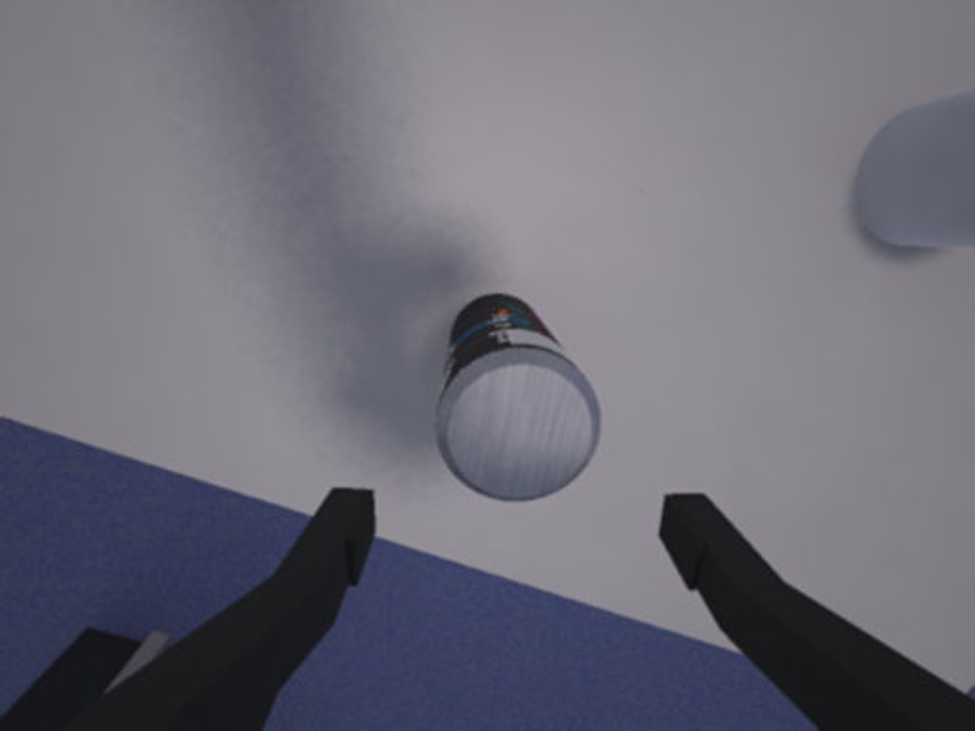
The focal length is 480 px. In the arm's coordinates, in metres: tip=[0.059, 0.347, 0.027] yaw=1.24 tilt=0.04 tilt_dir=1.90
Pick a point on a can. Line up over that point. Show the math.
Can: pixel (513, 404)
Where the gripper would land: (508, 455)
Error right in the picture ≈ 0.000 m
Error up in the picture ≈ 0.017 m
Picture right, in the arm's axes = (cos(yaw), sin(yaw)) = (cos(1.24), sin(1.24)) = (0.325, 0.946)
Picture up, in the arm's axes = (-sin(yaw), cos(yaw)) = (-0.946, 0.325)
Move = error right × picture right + error up × picture up = 0.000 × (0.325, 0.946) + 0.017 × (-0.946, 0.325) = (-0.016, 0.006) m
Target = tip + move = (0.059, 0.347) + (-0.016, 0.006) = (0.043, 0.353) m
Length of the move = √((-0.016)² + 0.006²) = 0.017 m
Lined up before the move (within 0.02 m)? 0.017 < 0.02, so yes
